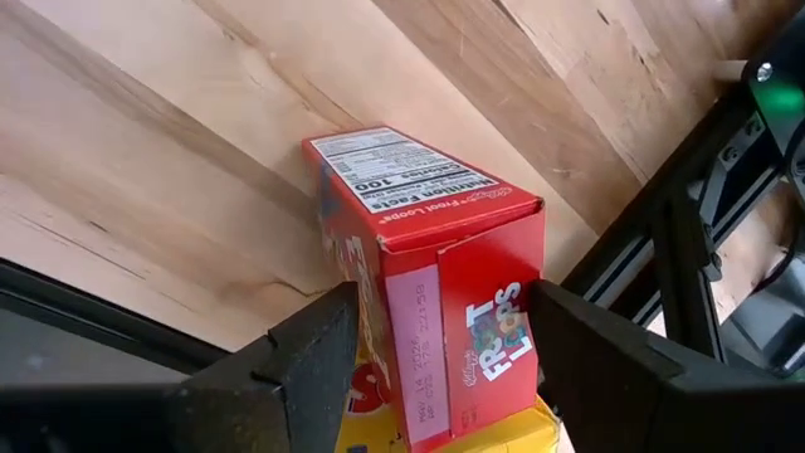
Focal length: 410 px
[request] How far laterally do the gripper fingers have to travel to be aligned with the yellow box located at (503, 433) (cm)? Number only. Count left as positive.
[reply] -1.8
